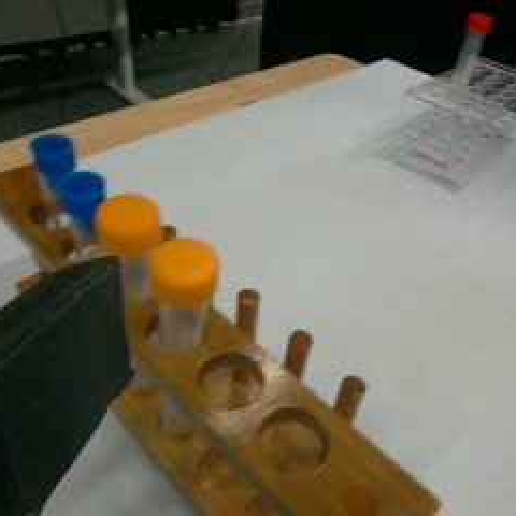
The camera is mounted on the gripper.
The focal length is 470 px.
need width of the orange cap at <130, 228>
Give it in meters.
0.020 meters.

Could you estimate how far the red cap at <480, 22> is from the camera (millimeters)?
428 millimeters.

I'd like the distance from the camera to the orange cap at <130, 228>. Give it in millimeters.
151 millimeters.

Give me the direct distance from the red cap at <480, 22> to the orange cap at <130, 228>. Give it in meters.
0.409 meters.

